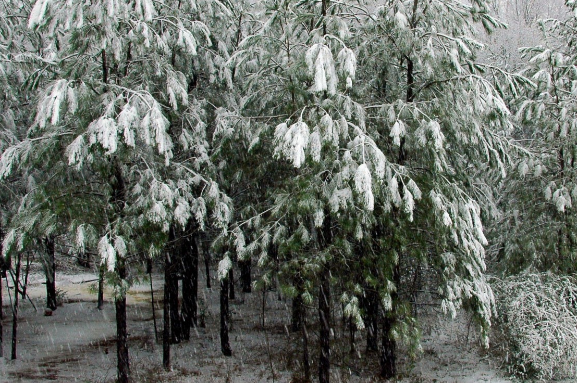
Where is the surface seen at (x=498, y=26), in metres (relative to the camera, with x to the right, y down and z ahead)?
(4.09, -3.21, 9.81)

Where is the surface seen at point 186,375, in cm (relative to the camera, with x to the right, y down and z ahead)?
(-231, 425, 1307)

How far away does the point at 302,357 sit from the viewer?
14485mm

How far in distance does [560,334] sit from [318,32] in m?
7.64

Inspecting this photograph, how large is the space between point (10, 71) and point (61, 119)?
9.59 feet

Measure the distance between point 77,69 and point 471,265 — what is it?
27.4 ft

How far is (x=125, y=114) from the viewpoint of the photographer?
9.37 metres

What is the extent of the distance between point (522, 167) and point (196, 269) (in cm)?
924

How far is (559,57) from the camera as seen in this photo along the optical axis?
11894mm

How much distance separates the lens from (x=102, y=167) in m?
10.6

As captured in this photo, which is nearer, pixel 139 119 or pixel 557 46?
pixel 139 119

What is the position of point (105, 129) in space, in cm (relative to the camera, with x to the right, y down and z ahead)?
(-307, -107, 929)

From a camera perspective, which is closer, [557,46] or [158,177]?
[158,177]

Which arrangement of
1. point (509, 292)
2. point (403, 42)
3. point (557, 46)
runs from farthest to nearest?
point (557, 46)
point (509, 292)
point (403, 42)

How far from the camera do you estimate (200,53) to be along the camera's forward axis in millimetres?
12588

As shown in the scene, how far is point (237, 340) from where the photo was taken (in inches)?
651

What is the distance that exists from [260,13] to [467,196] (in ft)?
21.9

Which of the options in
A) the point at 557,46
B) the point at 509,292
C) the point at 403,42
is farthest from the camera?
the point at 557,46

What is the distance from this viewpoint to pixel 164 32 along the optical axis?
36.1ft

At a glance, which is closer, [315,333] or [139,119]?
[139,119]

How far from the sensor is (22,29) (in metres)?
14.6

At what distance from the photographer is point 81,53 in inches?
407

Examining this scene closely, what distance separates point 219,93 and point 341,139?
5286mm
